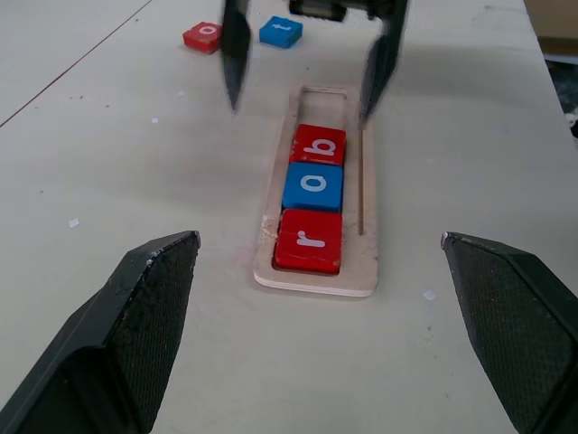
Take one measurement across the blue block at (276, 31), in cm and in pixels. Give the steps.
Real size ≈ 3.4 cm
Edges: (261, 27), (299, 37)
Apparent size = √((299 − 261)² + (37 − 27)²) = 39 px
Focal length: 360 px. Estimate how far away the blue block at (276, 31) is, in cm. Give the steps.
Depth = focal length × real size / apparent size = 360 × 3.4 / 39 = 31.4 cm
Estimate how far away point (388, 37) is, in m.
0.189
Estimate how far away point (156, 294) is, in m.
0.072
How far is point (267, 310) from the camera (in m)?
0.155
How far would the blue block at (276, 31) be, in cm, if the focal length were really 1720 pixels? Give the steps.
Depth = focal length × real size / apparent size = 1720 × 3.4 / 39 = 149.9 cm
